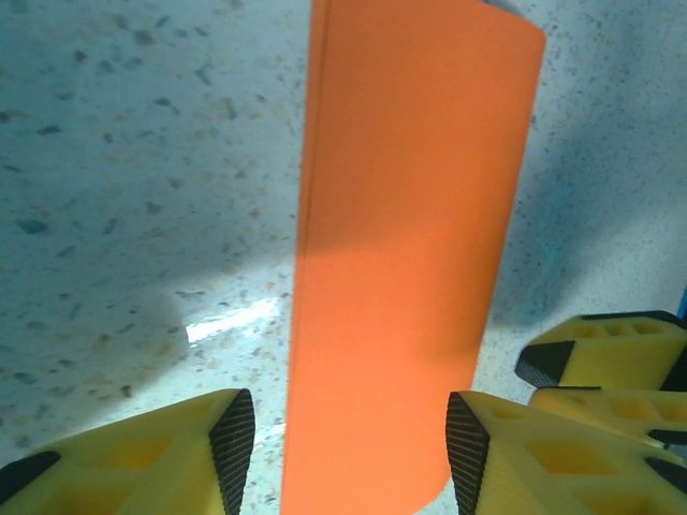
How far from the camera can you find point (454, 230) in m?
0.156

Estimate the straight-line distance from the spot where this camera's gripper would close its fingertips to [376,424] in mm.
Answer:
76

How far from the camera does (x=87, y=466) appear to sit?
0.061 m

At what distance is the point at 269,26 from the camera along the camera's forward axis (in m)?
0.093

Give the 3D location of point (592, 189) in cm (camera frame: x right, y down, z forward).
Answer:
(13.8, -3.7, 22.9)

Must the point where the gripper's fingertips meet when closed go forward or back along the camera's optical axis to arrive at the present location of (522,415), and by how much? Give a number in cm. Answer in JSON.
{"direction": "back", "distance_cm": 1.8}

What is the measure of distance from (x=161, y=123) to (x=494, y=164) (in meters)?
0.122

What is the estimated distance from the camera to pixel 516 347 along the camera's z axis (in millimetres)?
225

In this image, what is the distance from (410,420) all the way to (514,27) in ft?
0.511

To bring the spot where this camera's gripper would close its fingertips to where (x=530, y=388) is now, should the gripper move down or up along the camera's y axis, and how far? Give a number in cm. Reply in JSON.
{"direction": "down", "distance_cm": 4.7}

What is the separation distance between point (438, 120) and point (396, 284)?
56mm

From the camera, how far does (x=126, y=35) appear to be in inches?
3.02

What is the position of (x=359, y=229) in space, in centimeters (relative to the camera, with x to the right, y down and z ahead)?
(0.5, -0.8, 12.7)

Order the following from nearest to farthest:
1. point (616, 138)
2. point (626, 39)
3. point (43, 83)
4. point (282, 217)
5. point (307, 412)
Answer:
point (43, 83) < point (282, 217) < point (307, 412) < point (626, 39) < point (616, 138)

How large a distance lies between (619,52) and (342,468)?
231 mm

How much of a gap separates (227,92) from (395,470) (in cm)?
16.4

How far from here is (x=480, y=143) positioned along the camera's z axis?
150mm

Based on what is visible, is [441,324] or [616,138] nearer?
[441,324]

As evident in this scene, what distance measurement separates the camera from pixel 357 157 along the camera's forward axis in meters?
0.119

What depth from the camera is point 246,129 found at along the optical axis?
0.096 meters

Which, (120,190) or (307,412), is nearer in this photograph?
(120,190)

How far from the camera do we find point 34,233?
77 millimetres

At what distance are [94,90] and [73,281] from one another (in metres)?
0.037

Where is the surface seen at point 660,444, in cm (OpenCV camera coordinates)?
(9.2, 5.4, 11.9)

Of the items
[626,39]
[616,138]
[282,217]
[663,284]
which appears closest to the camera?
[282,217]

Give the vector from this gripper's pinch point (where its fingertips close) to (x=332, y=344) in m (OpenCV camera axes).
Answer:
(-0.005, -0.006, 0.041)

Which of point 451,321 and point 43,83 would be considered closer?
point 43,83
